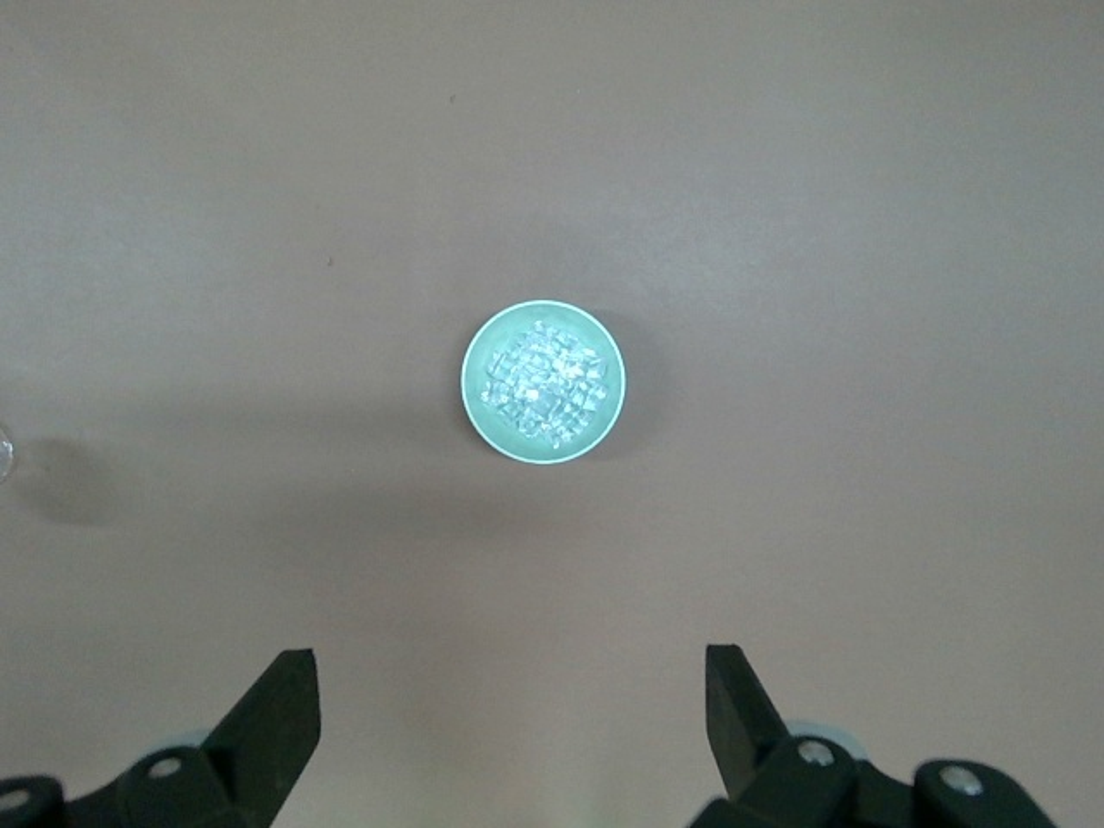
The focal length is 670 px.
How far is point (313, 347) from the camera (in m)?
0.603
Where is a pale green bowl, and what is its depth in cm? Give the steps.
Position in the image: (514, 319)
Endpoints: (486, 324), (601, 440)
Size in pixels = √((601 - 486)² + (440 - 324)²) = 163 px
Real size ≈ 13.6 cm
Depth = focal length · real size / size in pixels = 670 · 13.6 / 163 = 55.9 cm
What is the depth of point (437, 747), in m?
0.656
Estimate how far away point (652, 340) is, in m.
0.592
